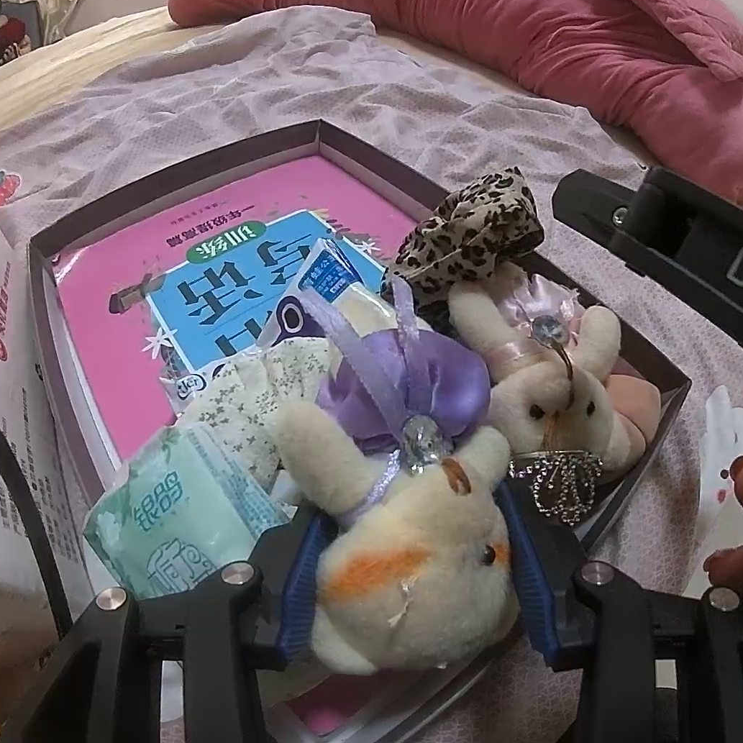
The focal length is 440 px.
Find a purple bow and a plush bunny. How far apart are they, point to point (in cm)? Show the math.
Purple bow: pixel (397, 372), depth ~ 11.0 cm
Plush bunny: pixel (541, 408), depth ~ 13.2 cm
Offset in the image plane ~ 4.4 cm
Depth offset = 13.2 - 11.0 = 2.2 cm
Distance = sqrt(offset in the image plane**2 + depth offset**2) = sqrt(4.4**2 + 2.2**2) = 4.9 cm
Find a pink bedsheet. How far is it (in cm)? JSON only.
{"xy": [541, 16], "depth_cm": 42.3}
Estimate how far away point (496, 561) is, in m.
0.091
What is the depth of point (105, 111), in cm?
34.2
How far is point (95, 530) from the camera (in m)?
0.094
